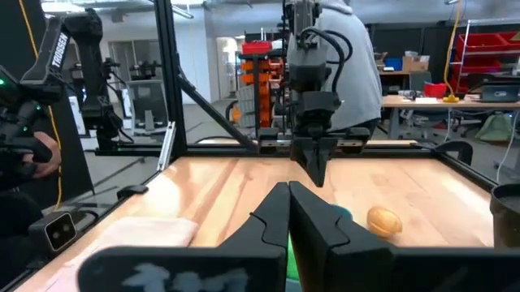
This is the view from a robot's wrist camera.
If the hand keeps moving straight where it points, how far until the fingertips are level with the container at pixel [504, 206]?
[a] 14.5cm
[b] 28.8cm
[a]

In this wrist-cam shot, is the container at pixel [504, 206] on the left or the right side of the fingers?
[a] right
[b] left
[a]

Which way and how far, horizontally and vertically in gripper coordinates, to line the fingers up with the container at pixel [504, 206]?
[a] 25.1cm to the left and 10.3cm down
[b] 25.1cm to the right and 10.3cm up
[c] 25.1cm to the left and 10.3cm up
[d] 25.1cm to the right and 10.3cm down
[d]

